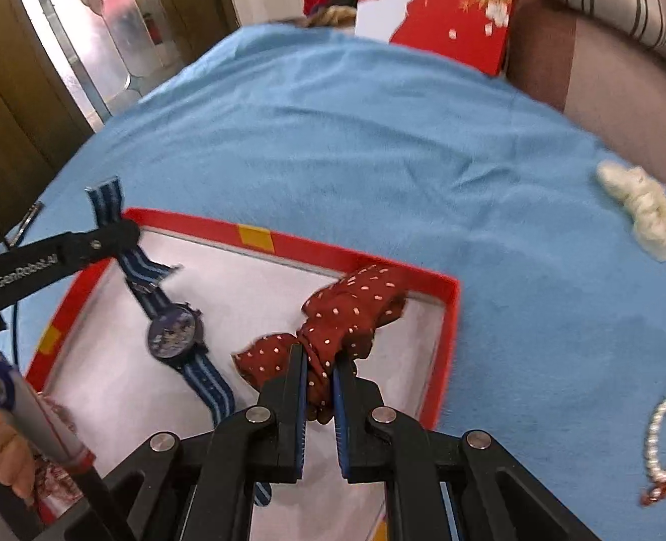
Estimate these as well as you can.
Prompt: Please report the distance between the lens and pixel [218, 398]. (in cm) Reply in plain English.
Response: Approximately 14.6 cm.

Prompt: How far back from the lens is pixel [90, 109], in cm? Reply in plain English.
Response: Depth: 55.1 cm.

Prompt: Where along the depth axis is pixel [386, 367], counting from the camera, in cm? Reply in plain English.
Response: Roughly 15.9 cm.

